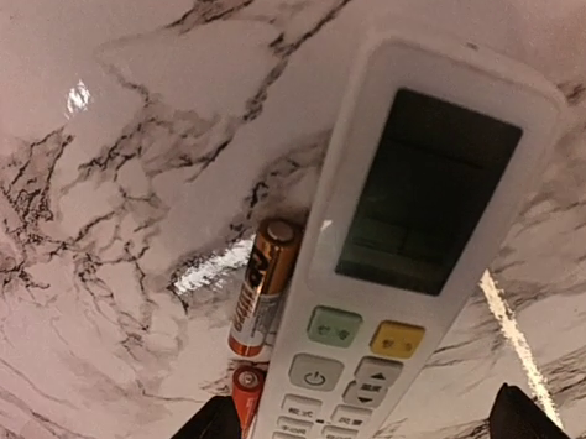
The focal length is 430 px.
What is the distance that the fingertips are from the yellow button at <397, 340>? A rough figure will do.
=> 2 centimeters
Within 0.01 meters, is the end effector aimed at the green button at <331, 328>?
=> no
